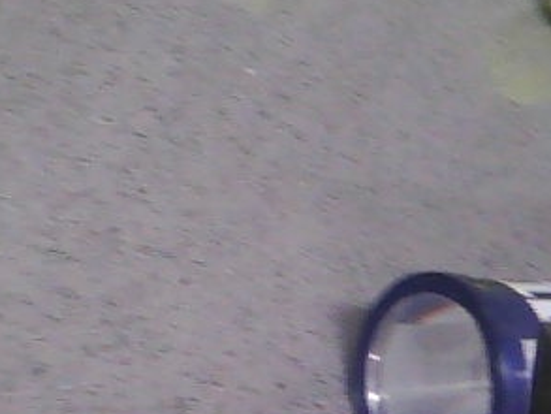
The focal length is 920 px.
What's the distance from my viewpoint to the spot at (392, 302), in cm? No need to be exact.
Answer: I'd estimate 34 cm.
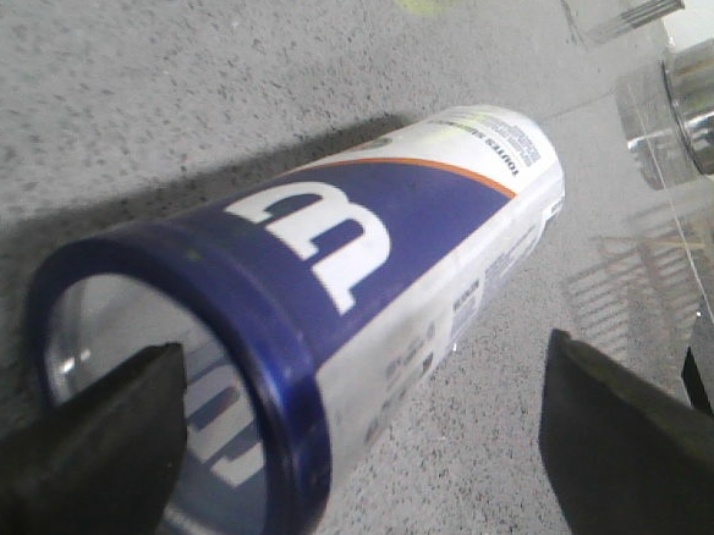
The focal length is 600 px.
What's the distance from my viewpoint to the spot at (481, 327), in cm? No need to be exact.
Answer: I'd estimate 32 cm.
